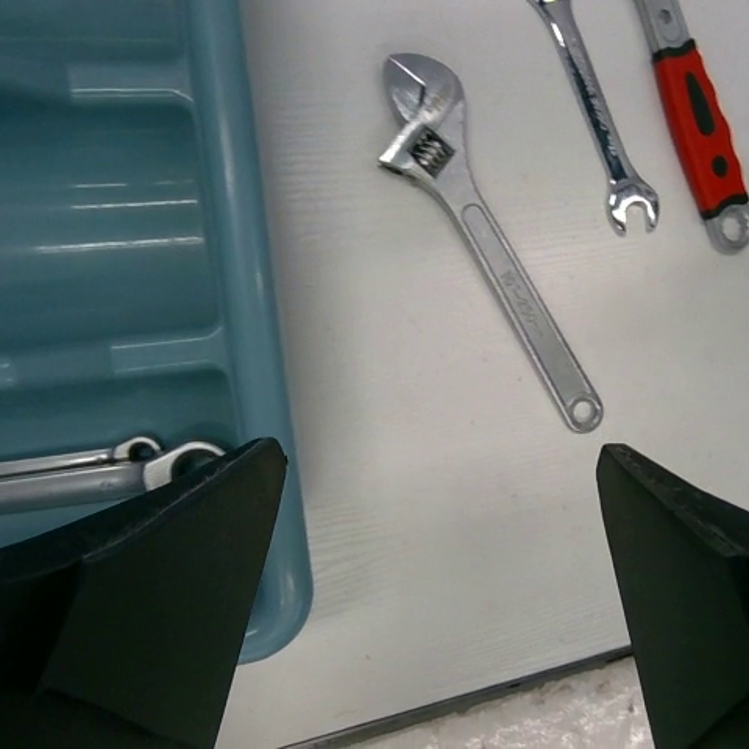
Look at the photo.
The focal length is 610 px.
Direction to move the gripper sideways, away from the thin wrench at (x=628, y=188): left.
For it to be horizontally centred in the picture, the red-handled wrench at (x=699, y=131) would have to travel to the left.
